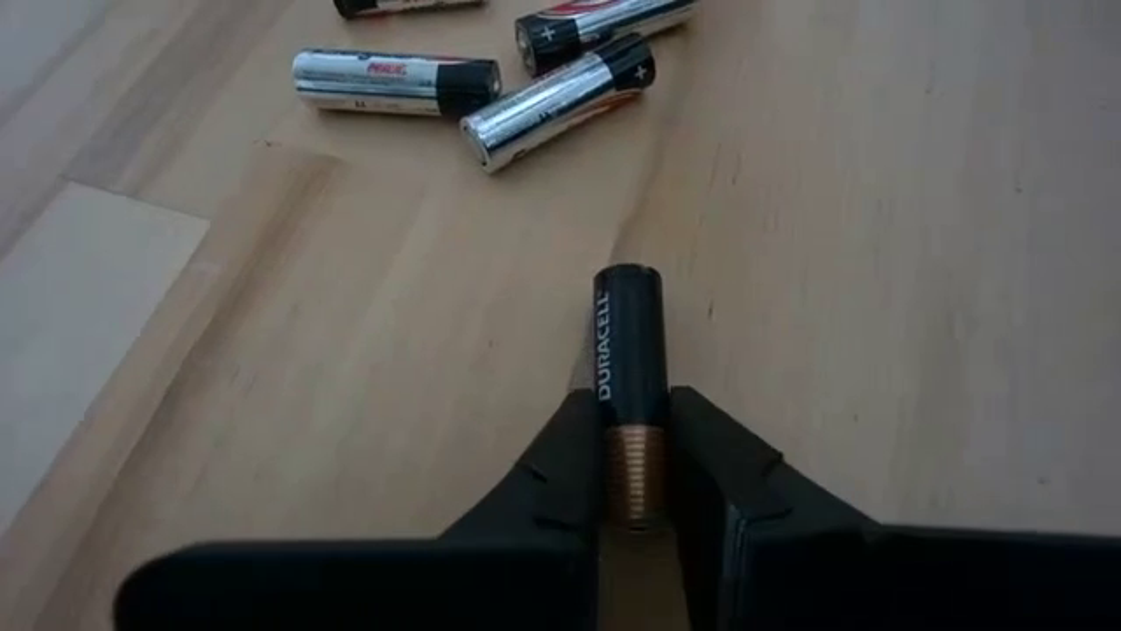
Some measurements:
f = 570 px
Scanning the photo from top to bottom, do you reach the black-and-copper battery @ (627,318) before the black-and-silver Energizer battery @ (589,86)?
No.
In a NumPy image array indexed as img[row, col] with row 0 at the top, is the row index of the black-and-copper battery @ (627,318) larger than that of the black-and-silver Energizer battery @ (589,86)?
Yes.
